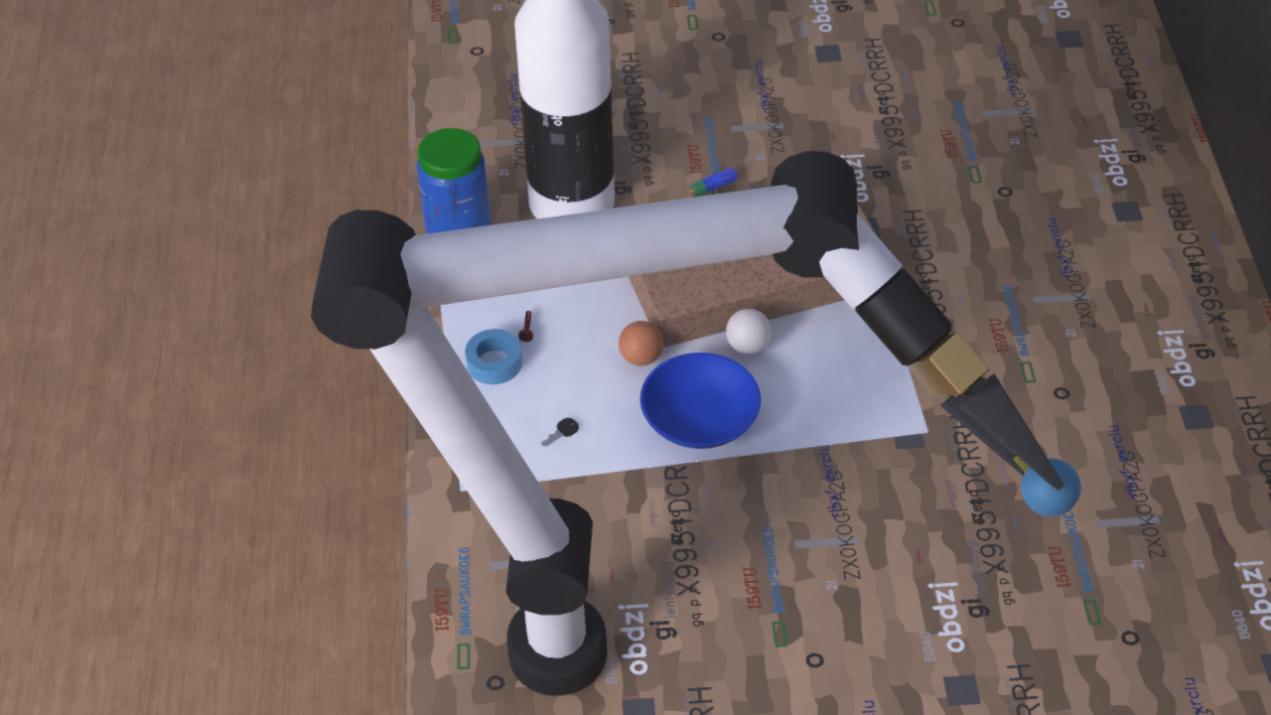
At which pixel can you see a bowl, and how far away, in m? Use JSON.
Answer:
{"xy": [700, 400], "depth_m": 1.791}

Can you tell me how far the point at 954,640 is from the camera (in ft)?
5.327

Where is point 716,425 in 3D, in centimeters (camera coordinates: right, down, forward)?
(7.5, 6.3, 177.1)

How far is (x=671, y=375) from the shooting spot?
1.796 meters

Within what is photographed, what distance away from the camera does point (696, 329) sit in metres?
1.833

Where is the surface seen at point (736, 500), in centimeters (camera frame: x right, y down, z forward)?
(9.0, 12.8, 172.1)

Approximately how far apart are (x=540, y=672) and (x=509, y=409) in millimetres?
307

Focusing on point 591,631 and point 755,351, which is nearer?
point 591,631

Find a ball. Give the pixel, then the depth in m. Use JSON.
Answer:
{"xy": [1048, 495], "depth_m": 1.388}

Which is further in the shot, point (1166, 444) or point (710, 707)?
point (1166, 444)

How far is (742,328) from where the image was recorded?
180.2 centimetres

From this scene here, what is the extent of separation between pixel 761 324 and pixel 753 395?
0.075 m

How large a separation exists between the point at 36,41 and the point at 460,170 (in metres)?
1.967

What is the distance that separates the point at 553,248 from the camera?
4.261ft

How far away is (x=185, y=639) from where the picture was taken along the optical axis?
2669 millimetres

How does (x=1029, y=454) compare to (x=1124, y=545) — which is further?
(x=1124, y=545)

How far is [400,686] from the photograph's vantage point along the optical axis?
261.5 centimetres

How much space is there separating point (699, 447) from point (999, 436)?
408 millimetres

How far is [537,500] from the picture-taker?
1440 millimetres
